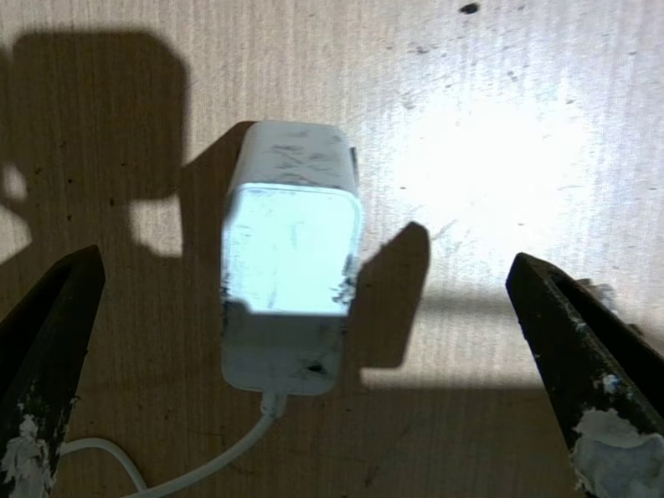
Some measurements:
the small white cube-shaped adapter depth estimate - 12.1 cm
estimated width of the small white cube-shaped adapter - 3.1 cm
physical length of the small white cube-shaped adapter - 7.2 cm
